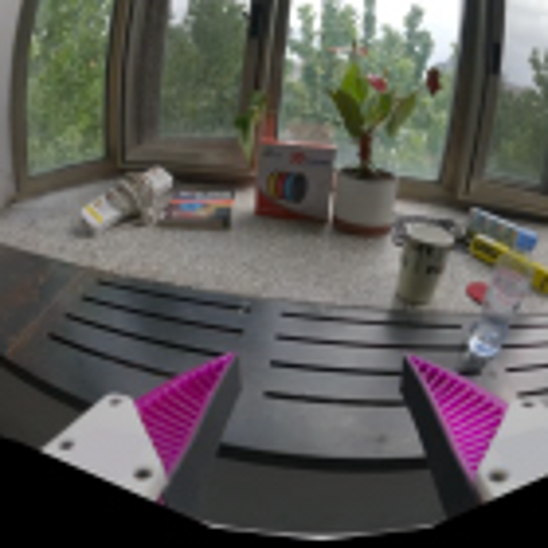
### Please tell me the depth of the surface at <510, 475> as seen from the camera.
Approximately 58 mm.

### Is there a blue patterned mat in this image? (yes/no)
No.

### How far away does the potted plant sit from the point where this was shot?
Approximately 840 mm.

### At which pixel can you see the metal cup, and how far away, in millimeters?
<420, 264>, 561 mm

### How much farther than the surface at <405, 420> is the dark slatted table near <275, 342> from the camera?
Approximately 133 mm.

